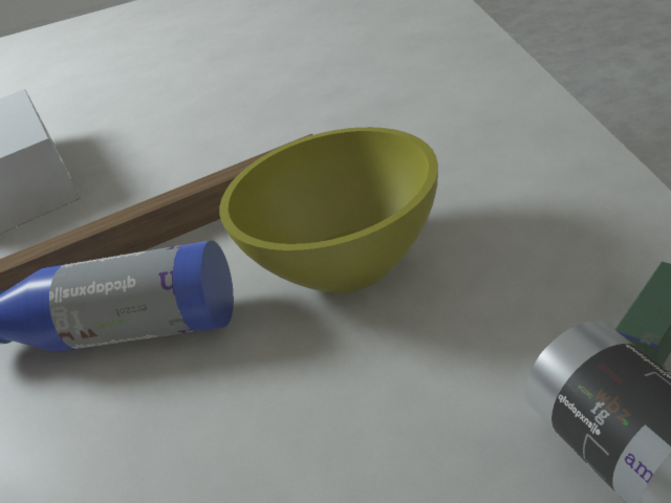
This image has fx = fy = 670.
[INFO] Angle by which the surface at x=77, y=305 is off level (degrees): 52
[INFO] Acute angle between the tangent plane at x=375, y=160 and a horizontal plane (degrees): 66
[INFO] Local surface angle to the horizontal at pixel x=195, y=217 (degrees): 90
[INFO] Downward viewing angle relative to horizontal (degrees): 35
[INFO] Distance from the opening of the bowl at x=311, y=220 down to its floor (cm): 5
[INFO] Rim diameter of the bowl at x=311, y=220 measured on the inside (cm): 11
